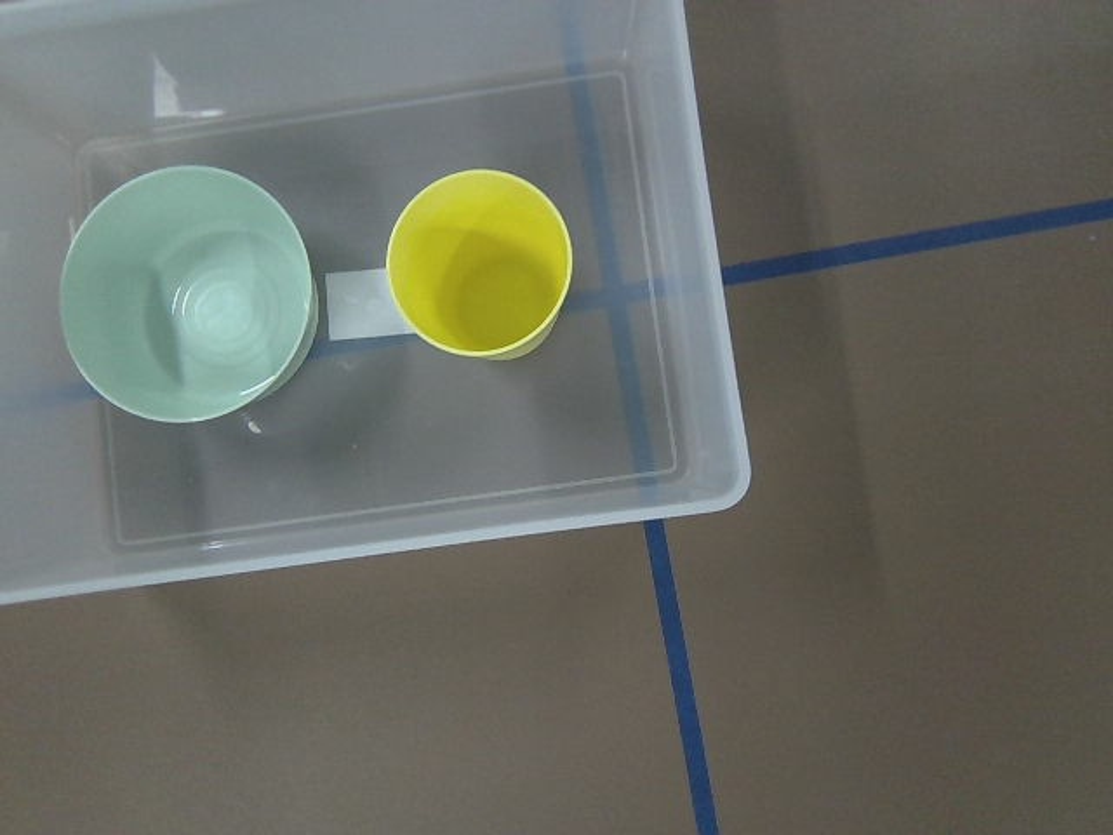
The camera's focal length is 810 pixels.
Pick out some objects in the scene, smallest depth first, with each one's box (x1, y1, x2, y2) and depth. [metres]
clear plastic bin: [0, 0, 750, 602], 0.411 m
yellow cup: [386, 169, 572, 360], 0.413 m
light green bowl: [61, 167, 317, 423], 0.425 m

